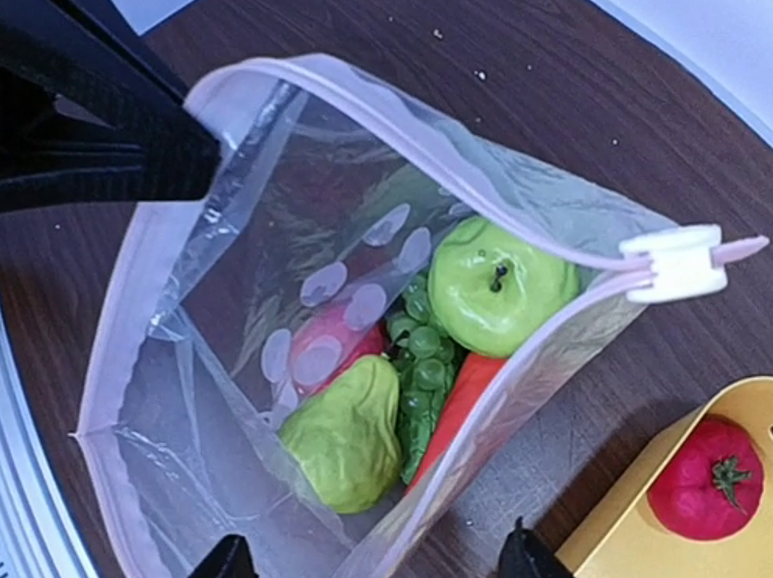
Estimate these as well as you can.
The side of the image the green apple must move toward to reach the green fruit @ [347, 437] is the left.
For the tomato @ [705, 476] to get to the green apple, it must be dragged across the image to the left.
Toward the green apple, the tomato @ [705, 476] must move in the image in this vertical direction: up.
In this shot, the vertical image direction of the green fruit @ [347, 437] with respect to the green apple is down.
